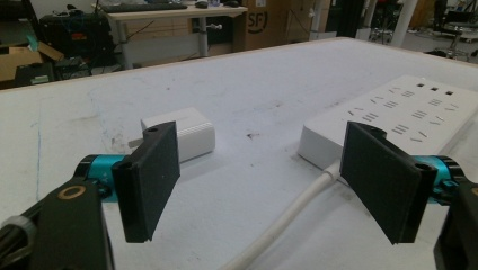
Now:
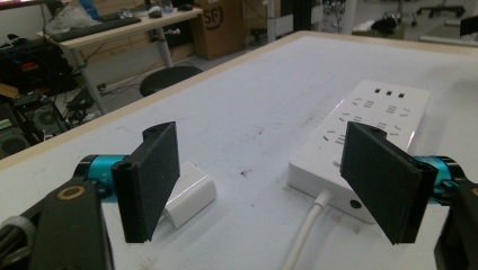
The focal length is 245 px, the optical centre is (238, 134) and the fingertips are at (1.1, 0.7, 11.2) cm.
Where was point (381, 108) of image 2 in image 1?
[422, 99]
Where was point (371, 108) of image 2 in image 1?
[410, 97]
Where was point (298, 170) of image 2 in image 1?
[312, 135]
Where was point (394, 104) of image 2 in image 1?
[438, 98]
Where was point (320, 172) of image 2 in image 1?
[338, 139]
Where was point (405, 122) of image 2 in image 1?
[450, 114]
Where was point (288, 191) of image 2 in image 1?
[295, 160]
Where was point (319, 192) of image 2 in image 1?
[332, 163]
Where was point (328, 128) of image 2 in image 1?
[356, 106]
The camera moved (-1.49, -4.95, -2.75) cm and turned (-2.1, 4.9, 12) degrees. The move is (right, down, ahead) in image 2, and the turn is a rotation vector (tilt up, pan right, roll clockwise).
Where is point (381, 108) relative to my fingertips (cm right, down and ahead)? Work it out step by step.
Same point in image 1: (422, 99)
Lens distortion: small
Corrected for the turn = (422, 99) rotated by (2.1, -4.9, -12) degrees = (381, 58)
Disparity in y = 58 - 108 = -50 px
Pixels from centre = 58 - 134 = -76 px
Depth = (focal length * move down - pixels from centre * move ahead) / disparity = (245 * (-4.95) - (-76) * (-2.75)) / (-50) = (-1212.75 - 209) / (-50) = -1421.75 / (-50) = 28.4 cm
Right of the camera: about 16.8 cm
Down from the camera: about -3.0 cm
Offset = (right, down, depth) - fingertips = (16.8, -3.0, 28.4) - (1.1, 0.7, 11.2) = (15.7, -3.7, 17.2) cm
Between the fingers? no
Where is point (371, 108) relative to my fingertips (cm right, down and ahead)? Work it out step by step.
Same point in image 1: (410, 97)
Lens distortion: small
Corrected for the turn = (410, 97) rotated by (2.1, -4.9, -12) degrees = (370, 59)
Disparity in y = 59 - 108 = -49 px
Pixels from centre = 59 - 134 = -75 px
Depth = (focal length * move down - pixels from centre * move ahead) / disparity = (245 * (-4.95) - (-75) * (-2.75)) / (-49) = (-1212.75 - 206.25) / (-49) = -1419 / (-49) = 29.0 cm
Right of the camera: about 15.9 cm
Down from the camera: about -3.1 cm
Offset = (right, down, depth) - fingertips = (15.9, -3.1, 29.0) - (1.1, 0.7, 11.2) = (14.8, -3.8, 17.8) cm
Between the fingers? no
